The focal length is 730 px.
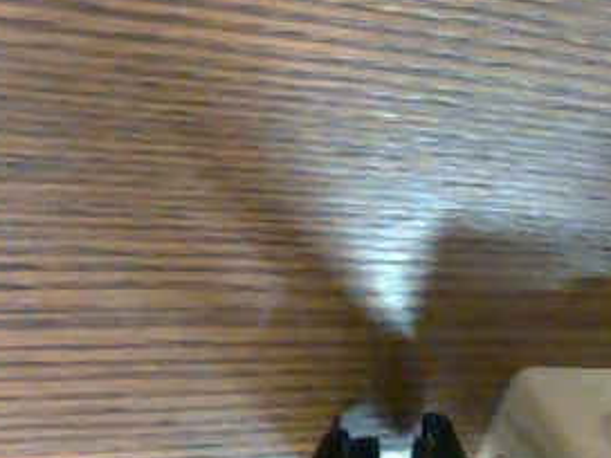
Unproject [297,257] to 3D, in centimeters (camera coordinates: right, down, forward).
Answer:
(-0.1, 0.3, 8.3)

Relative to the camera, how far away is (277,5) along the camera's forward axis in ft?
0.23

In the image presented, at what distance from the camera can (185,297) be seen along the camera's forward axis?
3.25 inches

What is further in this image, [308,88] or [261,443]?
[261,443]

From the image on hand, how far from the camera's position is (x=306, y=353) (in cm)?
9.0

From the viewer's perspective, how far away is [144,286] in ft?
0.27

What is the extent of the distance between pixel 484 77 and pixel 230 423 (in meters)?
0.05

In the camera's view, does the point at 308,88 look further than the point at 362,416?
No

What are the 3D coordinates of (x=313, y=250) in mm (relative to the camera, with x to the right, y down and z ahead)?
(1, 2, 83)

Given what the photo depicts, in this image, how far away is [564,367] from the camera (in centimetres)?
10.1

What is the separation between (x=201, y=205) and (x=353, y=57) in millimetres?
22

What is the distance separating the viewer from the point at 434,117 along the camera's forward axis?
78 mm

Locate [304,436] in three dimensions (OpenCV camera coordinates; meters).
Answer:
(0.000, 0.027, 0.097)

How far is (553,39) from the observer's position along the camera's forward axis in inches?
3.01

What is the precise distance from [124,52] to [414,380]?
55 millimetres

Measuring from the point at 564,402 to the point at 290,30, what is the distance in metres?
0.06

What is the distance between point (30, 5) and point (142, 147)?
1.6 cm

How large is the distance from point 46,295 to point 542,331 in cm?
6.2

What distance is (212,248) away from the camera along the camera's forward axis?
0.08 metres

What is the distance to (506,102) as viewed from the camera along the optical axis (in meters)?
0.08
